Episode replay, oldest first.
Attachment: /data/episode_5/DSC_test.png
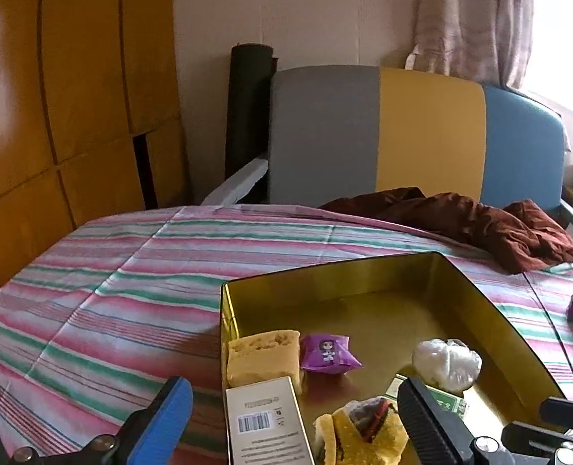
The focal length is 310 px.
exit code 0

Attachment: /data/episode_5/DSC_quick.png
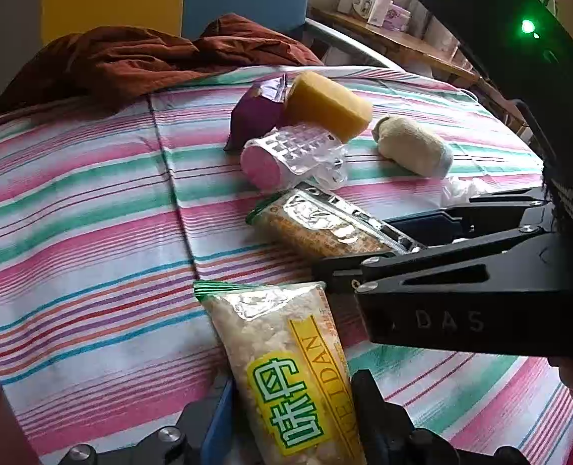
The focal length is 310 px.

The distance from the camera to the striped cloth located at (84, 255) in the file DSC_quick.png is 14 centimetres.
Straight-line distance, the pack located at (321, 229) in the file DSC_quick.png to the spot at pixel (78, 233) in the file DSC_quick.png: 14 centimetres.
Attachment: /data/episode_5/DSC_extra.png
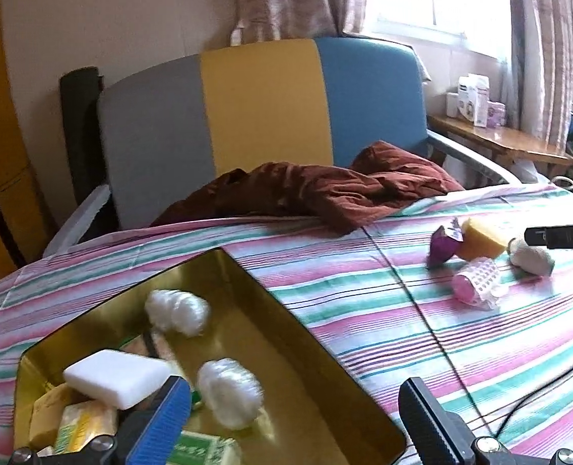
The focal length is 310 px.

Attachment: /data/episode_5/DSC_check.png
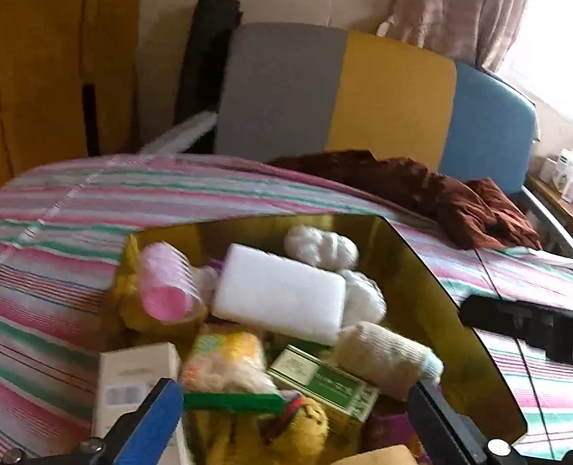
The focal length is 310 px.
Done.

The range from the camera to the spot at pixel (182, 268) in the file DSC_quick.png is 15 centimetres.
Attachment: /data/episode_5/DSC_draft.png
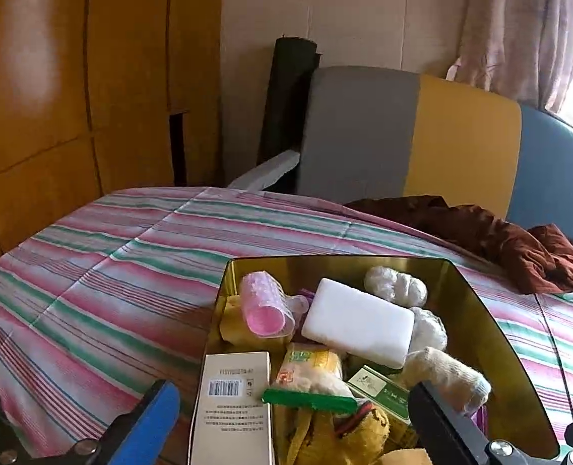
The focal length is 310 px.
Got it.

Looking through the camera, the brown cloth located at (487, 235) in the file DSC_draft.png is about 46 centimetres away.
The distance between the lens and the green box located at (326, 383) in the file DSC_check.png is 18 centimetres.
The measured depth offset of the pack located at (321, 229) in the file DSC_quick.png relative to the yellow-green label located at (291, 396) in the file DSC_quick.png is 7 centimetres.
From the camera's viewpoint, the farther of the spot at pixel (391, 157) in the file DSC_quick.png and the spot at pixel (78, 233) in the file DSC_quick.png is the spot at pixel (391, 157) in the file DSC_quick.png.
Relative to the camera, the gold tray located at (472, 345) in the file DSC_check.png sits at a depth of 21 centimetres.
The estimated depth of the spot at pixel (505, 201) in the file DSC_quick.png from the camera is 14 centimetres.
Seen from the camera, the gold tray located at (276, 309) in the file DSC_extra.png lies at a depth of 26 centimetres.
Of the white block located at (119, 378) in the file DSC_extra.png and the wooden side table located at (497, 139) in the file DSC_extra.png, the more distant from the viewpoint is the wooden side table.
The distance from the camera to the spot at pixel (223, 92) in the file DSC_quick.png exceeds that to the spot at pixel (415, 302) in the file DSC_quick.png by 23 centimetres.
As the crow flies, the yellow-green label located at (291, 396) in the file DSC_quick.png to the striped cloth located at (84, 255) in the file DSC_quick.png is 13 centimetres.
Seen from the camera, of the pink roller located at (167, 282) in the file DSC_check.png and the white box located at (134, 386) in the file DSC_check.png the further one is the pink roller.
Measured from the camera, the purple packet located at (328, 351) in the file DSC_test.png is 26 centimetres away.
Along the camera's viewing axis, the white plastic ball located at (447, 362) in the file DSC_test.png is 23 centimetres out.
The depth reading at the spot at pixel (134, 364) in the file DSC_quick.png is 11 centimetres.
